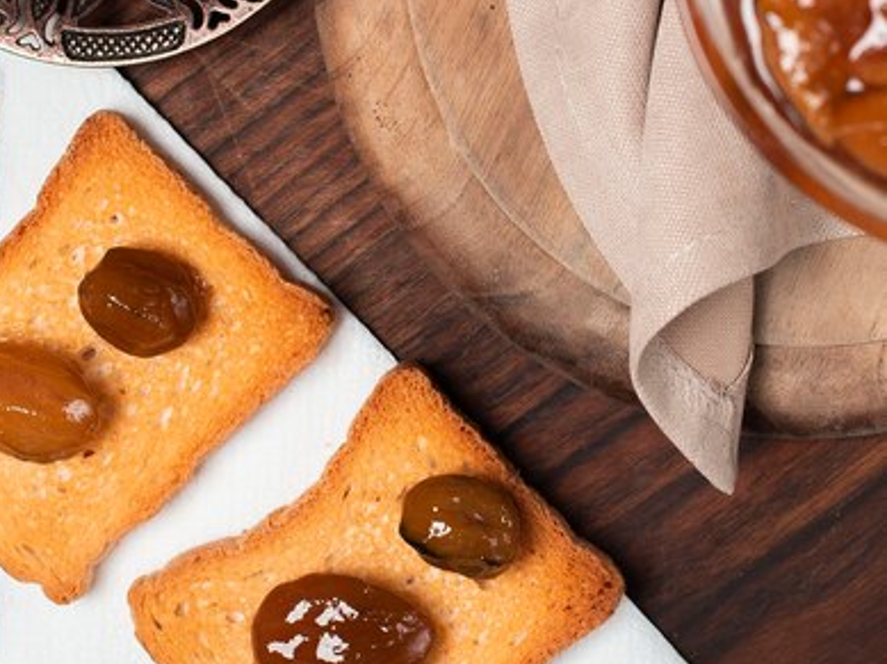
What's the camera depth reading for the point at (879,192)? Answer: The depth is 458mm.
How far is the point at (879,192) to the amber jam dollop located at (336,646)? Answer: Roughly 161mm.
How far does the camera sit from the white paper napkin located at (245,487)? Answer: I'd estimate 576mm.
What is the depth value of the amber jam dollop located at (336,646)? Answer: Estimated at 559mm.
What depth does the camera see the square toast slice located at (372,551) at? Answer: Maybe 569mm.
